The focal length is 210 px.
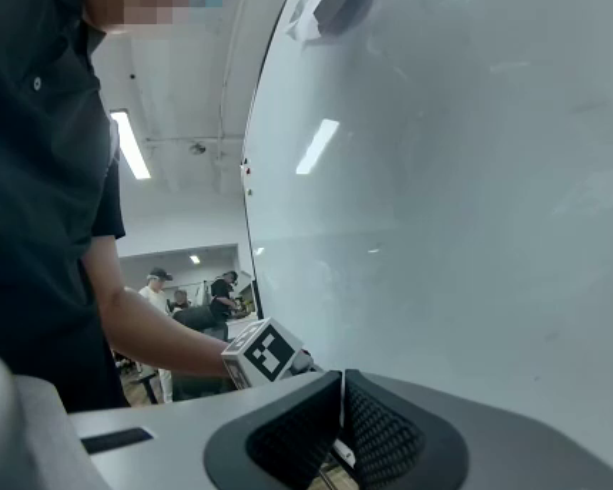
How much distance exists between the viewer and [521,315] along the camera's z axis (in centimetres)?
7.0

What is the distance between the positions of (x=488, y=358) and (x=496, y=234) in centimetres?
7.2

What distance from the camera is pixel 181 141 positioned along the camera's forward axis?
2.52m

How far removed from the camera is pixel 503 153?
7.5 centimetres

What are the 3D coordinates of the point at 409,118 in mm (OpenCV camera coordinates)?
(67, -89, 128)

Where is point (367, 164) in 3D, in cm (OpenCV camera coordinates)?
(5.1, -7.1, 17.9)

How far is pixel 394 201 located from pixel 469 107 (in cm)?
8.2

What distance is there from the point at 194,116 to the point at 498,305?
288.7 cm

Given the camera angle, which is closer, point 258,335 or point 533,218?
point 533,218

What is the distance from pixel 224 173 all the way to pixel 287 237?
3.34m

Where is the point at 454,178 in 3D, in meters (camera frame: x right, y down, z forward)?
(0.082, -0.040, 0.104)

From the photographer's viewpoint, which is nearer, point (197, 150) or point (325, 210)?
point (325, 210)

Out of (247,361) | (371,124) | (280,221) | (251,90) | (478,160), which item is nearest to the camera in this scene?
(478,160)

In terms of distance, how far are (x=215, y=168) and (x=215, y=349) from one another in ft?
11.53

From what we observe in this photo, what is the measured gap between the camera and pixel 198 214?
148.17 inches

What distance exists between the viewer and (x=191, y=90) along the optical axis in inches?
73.30

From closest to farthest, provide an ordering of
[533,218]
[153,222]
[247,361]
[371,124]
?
[533,218] < [371,124] < [247,361] < [153,222]

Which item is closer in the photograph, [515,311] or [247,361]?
[515,311]

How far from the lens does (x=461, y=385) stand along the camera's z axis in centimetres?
10.1

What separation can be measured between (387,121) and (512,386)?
19.8 cm

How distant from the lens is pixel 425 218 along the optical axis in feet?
0.42

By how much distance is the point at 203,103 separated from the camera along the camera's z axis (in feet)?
6.70

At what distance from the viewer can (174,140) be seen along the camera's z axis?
2.47 metres
